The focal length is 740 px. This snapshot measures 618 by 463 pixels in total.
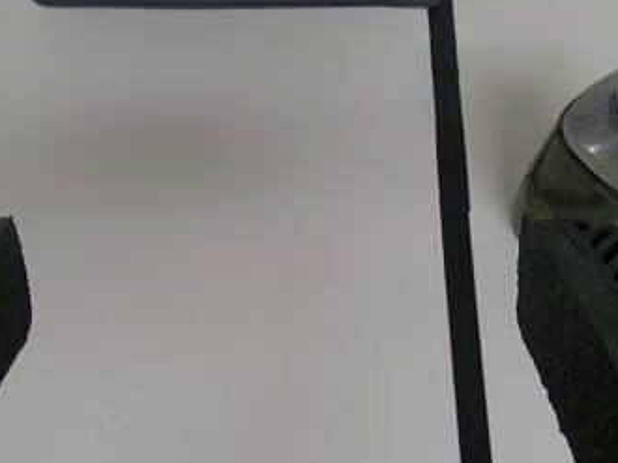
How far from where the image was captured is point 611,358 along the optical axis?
0.08 metres

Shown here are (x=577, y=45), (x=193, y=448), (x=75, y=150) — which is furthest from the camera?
(x=577, y=45)

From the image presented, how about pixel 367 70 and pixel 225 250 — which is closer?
pixel 225 250

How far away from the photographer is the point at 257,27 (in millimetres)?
518

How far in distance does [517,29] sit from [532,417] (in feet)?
0.89

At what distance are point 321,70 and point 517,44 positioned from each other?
0.471 ft

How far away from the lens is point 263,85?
500 mm

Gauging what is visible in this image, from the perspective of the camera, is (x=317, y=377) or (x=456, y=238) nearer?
(x=317, y=377)

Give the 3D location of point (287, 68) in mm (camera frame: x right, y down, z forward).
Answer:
(-15, -113, 506)

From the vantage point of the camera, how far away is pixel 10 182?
470mm

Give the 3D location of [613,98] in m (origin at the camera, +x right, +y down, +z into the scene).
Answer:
(0.143, -0.062, 0.338)

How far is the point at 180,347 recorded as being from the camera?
17.05 inches

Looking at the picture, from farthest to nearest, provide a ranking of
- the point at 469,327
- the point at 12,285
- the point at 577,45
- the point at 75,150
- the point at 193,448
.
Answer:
the point at 577,45 → the point at 75,150 → the point at 469,327 → the point at 193,448 → the point at 12,285

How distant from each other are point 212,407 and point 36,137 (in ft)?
0.69

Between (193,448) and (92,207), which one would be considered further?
(92,207)

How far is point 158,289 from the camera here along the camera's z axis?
44.6 centimetres

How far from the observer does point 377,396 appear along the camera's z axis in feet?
1.40

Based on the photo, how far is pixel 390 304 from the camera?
445 mm

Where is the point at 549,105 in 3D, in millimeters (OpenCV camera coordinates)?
(166, -87, 500)

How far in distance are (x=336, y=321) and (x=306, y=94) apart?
0.519 feet

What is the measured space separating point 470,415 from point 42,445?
0.24 metres

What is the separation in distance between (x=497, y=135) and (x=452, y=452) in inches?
8.15

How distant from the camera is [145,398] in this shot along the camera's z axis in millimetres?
423
